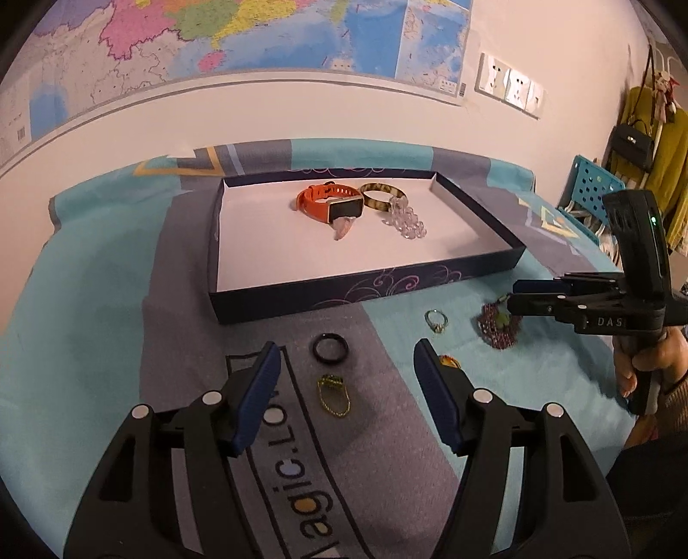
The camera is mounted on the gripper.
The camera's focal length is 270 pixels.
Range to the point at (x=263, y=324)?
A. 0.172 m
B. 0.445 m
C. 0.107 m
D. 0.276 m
A

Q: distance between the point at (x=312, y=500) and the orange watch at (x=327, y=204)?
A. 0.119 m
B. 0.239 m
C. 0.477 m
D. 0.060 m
B

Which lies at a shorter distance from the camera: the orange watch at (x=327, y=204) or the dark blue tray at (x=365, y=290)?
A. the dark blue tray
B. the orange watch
A

